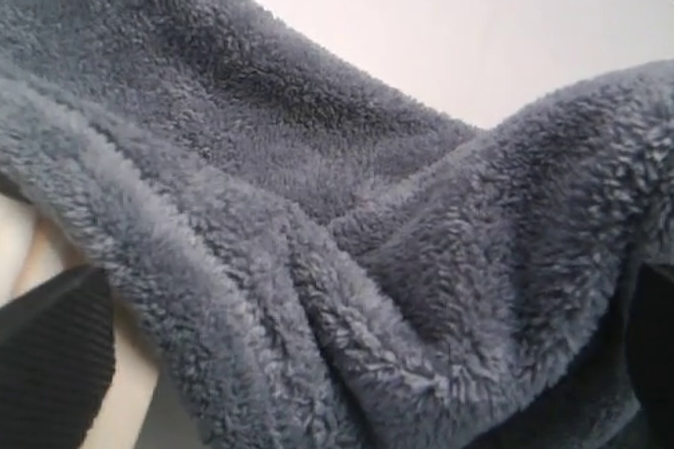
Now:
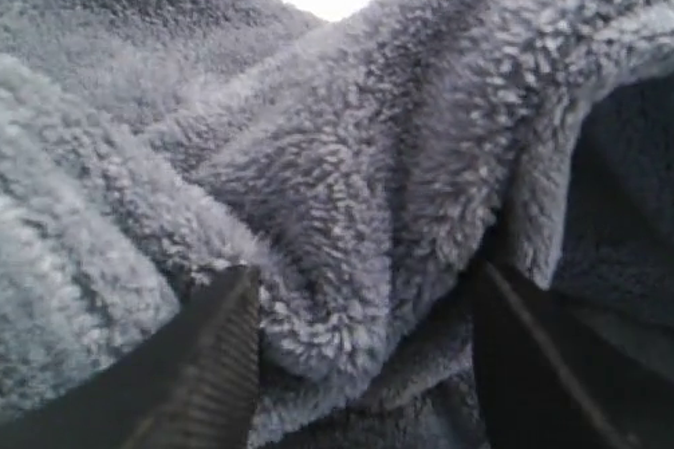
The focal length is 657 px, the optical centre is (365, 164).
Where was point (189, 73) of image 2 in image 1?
[362, 175]
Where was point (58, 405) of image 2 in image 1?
on the gripper
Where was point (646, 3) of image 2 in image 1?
out of view
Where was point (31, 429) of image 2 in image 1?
on the gripper
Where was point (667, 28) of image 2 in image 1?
out of view
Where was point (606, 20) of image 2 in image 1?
out of view
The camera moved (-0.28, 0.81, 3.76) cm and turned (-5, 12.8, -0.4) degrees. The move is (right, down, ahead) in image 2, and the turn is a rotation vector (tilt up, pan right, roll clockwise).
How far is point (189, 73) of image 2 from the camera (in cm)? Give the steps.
Same point in image 1: (362, 175)
Lens distortion: small
Corrected for the turn = (362, 175) rotated by (5, -12.8, 0.4) degrees = (212, 116)
Shift in y = 116 - 73 = 43 px
Pixels from centre = 116 - 164 = -48 px
Depth = (focal length · move down - pixels from centre · move ahead) / shift = (657 · 0.81 - (-48) · 3.76) / 43 = (532.17 - (-180.48)) / 43 = 712.65 / 43 = 16.6 cm
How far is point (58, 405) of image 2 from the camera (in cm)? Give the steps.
Same point in image 1: it moves with the camera, so can't triangulate
Estimated depth ≈ 7.1 cm
